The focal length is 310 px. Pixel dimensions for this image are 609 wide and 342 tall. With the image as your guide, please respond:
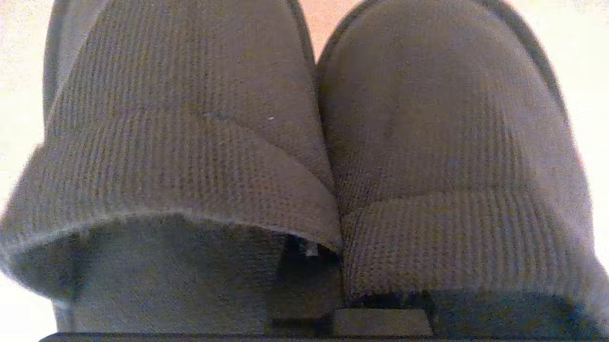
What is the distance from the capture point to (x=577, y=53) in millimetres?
300

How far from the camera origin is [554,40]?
0.988 ft

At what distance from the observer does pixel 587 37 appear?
11.87 inches

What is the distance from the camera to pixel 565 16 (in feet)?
1.00
